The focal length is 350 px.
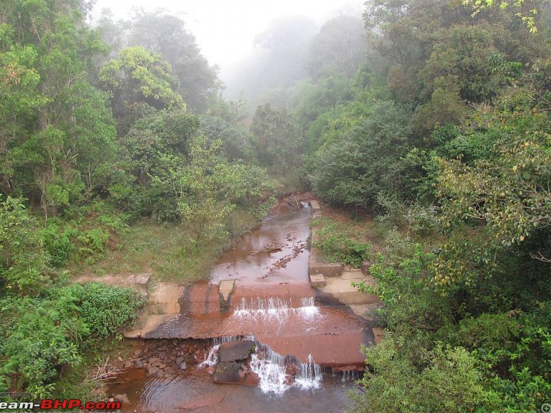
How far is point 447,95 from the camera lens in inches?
558

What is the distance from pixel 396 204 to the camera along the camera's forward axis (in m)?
14.7

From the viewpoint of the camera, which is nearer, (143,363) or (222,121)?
(143,363)

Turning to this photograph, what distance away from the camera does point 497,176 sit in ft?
22.3

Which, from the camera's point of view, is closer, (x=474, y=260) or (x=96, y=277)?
(x=474, y=260)

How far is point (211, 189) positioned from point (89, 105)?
5749 mm

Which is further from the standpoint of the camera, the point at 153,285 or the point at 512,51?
the point at 512,51

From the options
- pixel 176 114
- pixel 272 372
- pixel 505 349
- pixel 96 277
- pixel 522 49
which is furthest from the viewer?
pixel 176 114

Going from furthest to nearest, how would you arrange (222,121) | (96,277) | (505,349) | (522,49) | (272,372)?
1. (222,121)
2. (522,49)
3. (96,277)
4. (272,372)
5. (505,349)

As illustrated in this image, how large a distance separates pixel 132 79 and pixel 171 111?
3.80m

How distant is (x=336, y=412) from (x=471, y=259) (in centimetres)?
470

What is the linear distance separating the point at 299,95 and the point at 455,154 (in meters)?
27.6

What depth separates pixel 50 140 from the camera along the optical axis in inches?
486

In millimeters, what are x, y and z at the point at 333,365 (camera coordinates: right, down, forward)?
(1534, 4182, 9337)

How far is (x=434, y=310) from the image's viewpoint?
7.74 metres

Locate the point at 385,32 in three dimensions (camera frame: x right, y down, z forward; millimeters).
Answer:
(6697, -10571, 21503)

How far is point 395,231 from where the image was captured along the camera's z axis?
1241 cm

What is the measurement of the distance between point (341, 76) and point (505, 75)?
20.1 m

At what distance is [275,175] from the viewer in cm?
2479

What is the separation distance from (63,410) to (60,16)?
43.4 ft

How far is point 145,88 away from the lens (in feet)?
72.9

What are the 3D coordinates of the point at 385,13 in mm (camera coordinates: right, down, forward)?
(7002, -12307, 22623)

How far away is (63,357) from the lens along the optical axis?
7.87m
